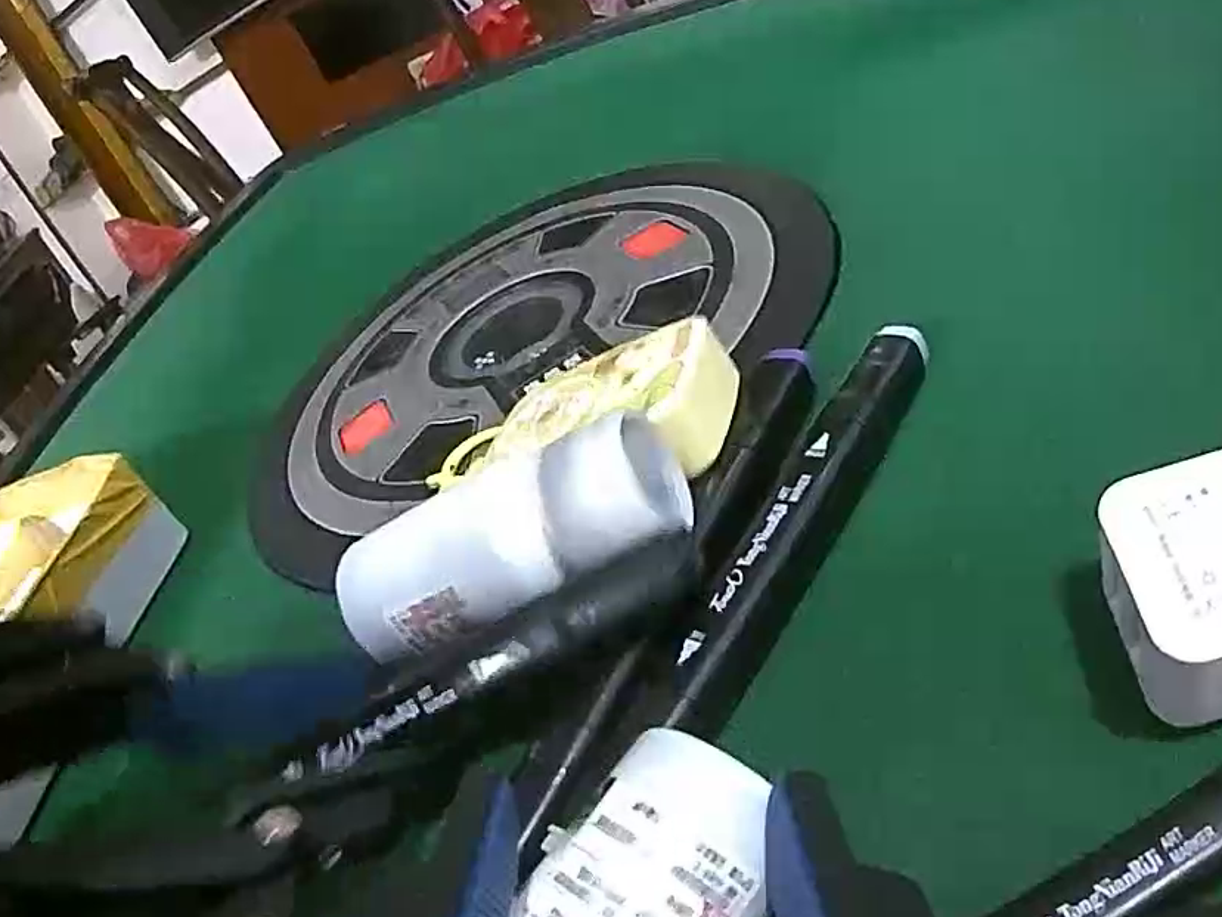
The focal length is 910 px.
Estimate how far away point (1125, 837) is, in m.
0.115
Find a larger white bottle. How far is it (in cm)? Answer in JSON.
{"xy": [498, 553], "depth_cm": 18.1}
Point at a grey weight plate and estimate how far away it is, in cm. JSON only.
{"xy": [529, 330], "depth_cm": 31.6}
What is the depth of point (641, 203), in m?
0.354
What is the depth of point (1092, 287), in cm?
21.6
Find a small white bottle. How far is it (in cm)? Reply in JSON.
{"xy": [653, 861], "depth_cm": 12.1}
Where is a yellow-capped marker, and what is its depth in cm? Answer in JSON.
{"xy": [1206, 830], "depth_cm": 10.8}
